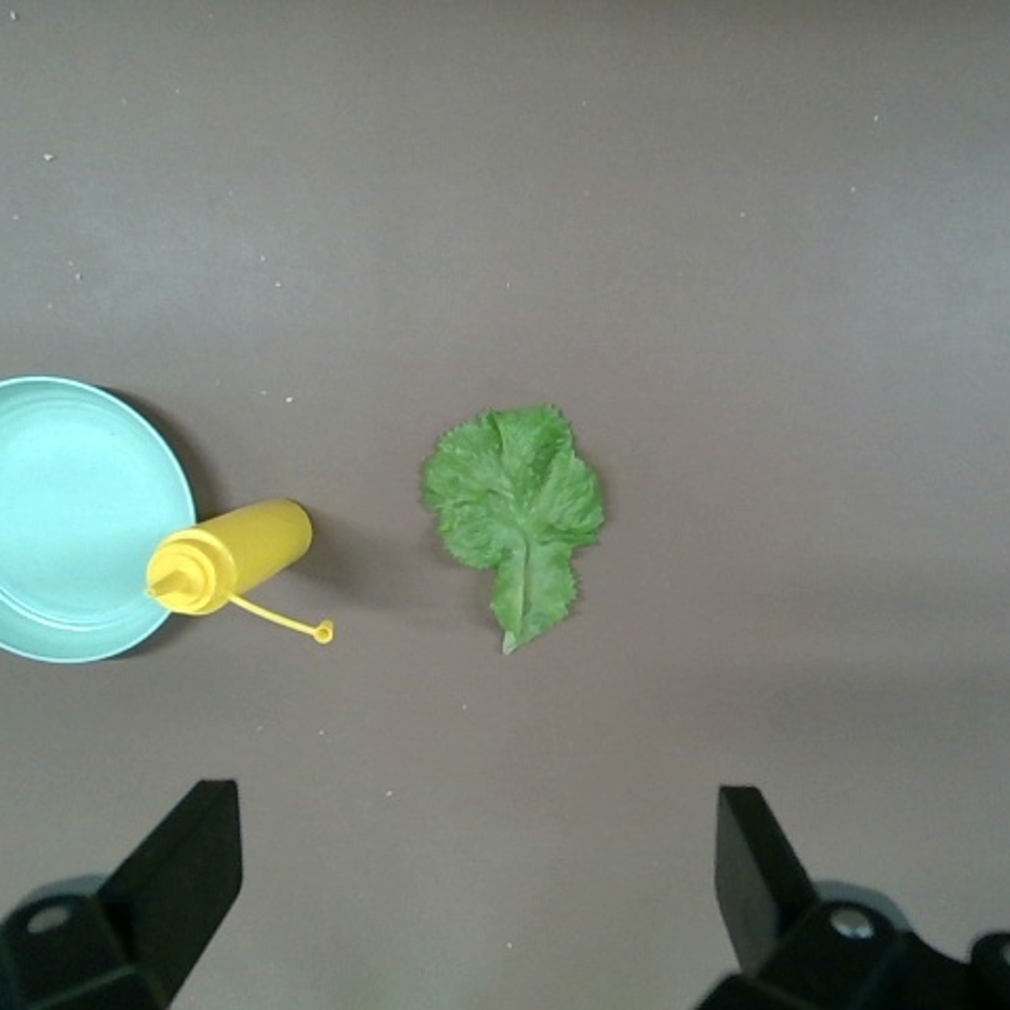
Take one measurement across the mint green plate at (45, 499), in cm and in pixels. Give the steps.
True size ≈ 19.5 cm
Edges: (10, 650), (85, 386)
Size in the image = sqrt((85 - 10)^2 + (650 - 386)^2) = 274 px
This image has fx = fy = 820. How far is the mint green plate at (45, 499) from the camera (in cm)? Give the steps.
Depth = focal length * true size / size in the image = 820 * 19.5 / 274 = 58.4 cm
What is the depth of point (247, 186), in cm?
53.6
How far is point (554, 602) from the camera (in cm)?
56.6
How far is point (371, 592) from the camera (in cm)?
57.6
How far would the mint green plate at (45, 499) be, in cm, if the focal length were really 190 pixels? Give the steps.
Depth = focal length * true size / size in the image = 190 * 19.5 / 274 = 13.5 cm
